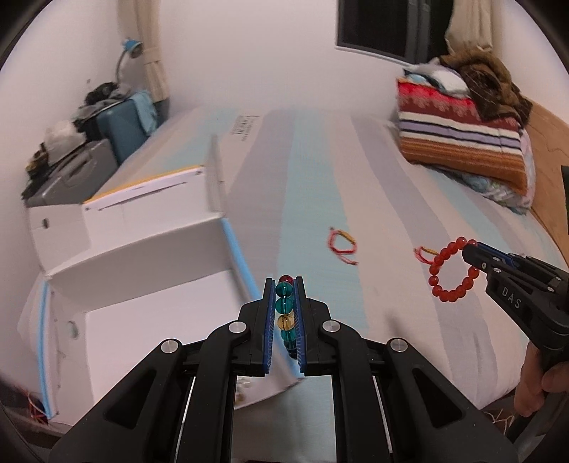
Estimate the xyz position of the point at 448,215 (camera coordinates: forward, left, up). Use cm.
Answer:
(52.9, -50.6, 5.7)

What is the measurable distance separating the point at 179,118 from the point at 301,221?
97.9 cm

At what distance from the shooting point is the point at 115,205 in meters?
0.403

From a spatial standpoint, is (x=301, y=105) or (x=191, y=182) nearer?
(x=191, y=182)

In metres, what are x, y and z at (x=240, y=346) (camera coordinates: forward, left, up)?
(0.069, 0.015, -0.040)

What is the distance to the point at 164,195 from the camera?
453mm

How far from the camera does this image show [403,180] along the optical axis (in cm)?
66.4

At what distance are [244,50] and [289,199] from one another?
95.4 cm

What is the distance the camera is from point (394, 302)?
332 millimetres

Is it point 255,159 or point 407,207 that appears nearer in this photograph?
point 407,207

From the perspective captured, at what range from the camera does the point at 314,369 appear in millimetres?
62

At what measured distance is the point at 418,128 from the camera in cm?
70.3

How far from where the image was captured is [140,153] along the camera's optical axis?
0.740m

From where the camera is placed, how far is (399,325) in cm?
30.2

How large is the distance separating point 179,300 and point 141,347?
10.8cm

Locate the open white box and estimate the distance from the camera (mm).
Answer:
(149, 313), 298 mm

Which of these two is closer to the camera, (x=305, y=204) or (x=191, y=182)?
(x=191, y=182)

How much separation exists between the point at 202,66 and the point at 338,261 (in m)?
1.214

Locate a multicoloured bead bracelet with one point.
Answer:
(285, 306)
